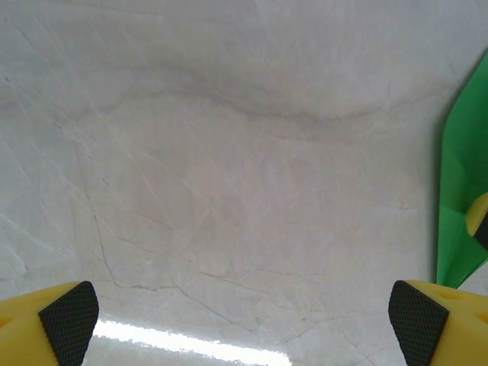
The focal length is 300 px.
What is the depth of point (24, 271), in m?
0.162
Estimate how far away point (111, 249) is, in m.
0.173
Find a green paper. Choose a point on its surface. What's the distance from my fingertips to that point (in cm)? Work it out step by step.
Where the fingertips would meet: at (242, 297), depth ≈ 9.3 cm
Green paper: at (461, 255), depth ≈ 22.9 cm
Forward = object depth − fingertip depth = 22.9 − 9.3 = 13.6 cm
Right of the fingertips ≈ 17.1 cm
Down from the fingertips ≈ 2.0 cm
Distance = √(forward² + right² + down²) = √(13.6² + 17.1² + 2.0²) = 21.9 cm
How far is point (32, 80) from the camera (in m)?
0.158
